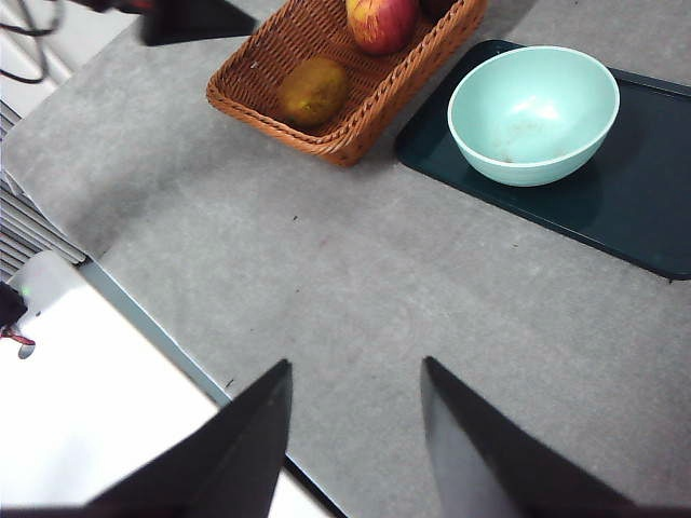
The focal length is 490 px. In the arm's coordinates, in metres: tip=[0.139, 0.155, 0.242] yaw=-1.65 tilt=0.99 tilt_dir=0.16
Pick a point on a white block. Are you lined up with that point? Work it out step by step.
White block: pixel (98, 410)
Where the gripper would land, going straight down: (475, 496)
Error right in the image ≈ -0.301 m
Error up in the image ≈ 0.074 m
Image right, in the arm's axes = (cos(yaw), sin(yaw)) = (cos(-1.65), sin(-1.65)) = (-0.079, -0.997)
Image up, in the arm's axes = (-sin(yaw), cos(yaw)) = (0.997, -0.079)
Move = error right × image right + error up × image up = -0.301 × (-0.079, -0.997) + 0.074 × (0.997, -0.079) = (0.098, 0.294) m
Target = tip + move = (0.139, 0.155) + (0.098, 0.294) = (0.237, 0.449) m
Distance to move = √(0.098² + 0.294²) = 0.310 m
Lined up (within 0.02 m)? 0.310 ≥ 0.02, so no
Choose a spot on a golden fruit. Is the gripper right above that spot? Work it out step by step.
Golden fruit: pixel (314, 91)
Where the gripper would land, going straight down: (475, 496)
Error right in the image ≈ -0.094 m
Error up in the image ≈ 0.336 m
Image right, in the arm's axes = (cos(yaw), sin(yaw)) = (cos(-1.65), sin(-1.65)) = (-0.079, -0.997)
Image up, in the arm's axes = (-sin(yaw), cos(yaw)) = (0.997, -0.079)
Move = error right × image right + error up × image up = -0.094 × (-0.079, -0.997) + 0.336 × (0.997, -0.079) = (0.342, 0.067) m
Target = tip + move = (0.139, 0.155) + (0.342, 0.067) = (0.481, 0.222) m
Distance to move = √(0.342² + 0.067²) = 0.349 m
Lined up (within 0.02 m)? 0.349 ≥ 0.02, so no
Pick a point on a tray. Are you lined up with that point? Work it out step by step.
Tray: pixel (648, 183)
Where the gripper would land, going straight down: (475, 496)
Error right in the image ≈ 0.155 m
Error up in the image ≈ 0.205 m
Image right, in the arm's axes = (cos(yaw), sin(yaw)) = (cos(-1.65), sin(-1.65)) = (-0.079, -0.997)
Image up, in the arm's axes = (-sin(yaw), cos(yaw)) = (0.997, -0.079)
Move = error right × image right + error up × image up = 0.155 × (-0.079, -0.997) + 0.205 × (0.997, -0.079) = (0.192, -0.171) m
Target = tip + move = (0.139, 0.155) + (0.192, -0.171) = (0.331, -0.016) m
Distance to move = √(0.192² + (-0.171)²) = 0.257 m
Lined up (within 0.02 m)? 0.257 ≥ 0.02, so no
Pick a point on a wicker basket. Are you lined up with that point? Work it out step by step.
Wicker basket: pixel (314, 59)
Where the gripper would land, going straight down: (475, 496)
Error right in the image ≈ -0.092 m
Error up in the image ≈ 0.369 m
Image right, in the arm's axes = (cos(yaw), sin(yaw)) = (cos(-1.65), sin(-1.65)) = (-0.079, -0.997)
Image up, in the arm's axes = (-sin(yaw), cos(yaw)) = (0.997, -0.079)
Move = error right × image right + error up × image up = -0.092 × (-0.079, -0.997) + 0.369 × (0.997, -0.079) = (0.375, 0.063) m
Target = tip + move = (0.139, 0.155) + (0.375, 0.063) = (0.514, 0.218) m
Distance to move = √(0.375² + 0.063²) = 0.380 m
Lined up (within 0.02 m)? 0.380 ≥ 0.02, so no
